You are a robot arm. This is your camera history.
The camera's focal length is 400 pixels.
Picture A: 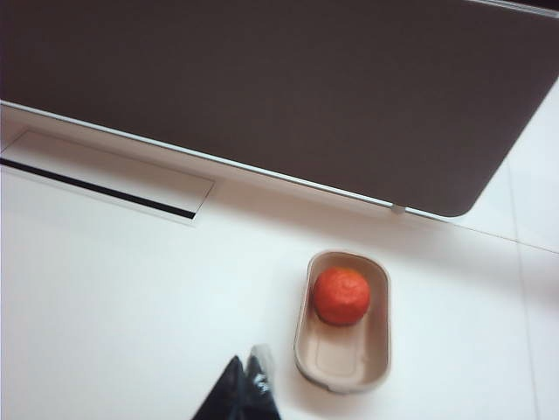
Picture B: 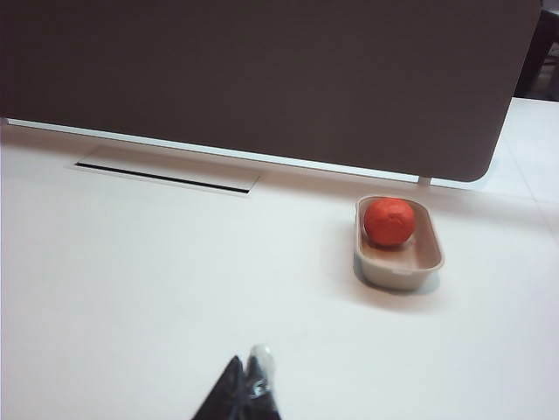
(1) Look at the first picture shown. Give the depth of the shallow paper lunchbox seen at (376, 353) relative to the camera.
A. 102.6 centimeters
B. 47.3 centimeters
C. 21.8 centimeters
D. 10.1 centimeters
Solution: B
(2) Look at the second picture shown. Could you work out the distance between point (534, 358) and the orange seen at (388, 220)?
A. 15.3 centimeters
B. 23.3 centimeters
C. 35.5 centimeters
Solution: B
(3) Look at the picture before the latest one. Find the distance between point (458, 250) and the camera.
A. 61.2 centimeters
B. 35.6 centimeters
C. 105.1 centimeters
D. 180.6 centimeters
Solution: A
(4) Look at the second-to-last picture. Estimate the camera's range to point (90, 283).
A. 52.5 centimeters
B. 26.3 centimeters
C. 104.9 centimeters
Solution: A
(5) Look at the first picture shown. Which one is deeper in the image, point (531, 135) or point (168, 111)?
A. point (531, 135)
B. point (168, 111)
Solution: A
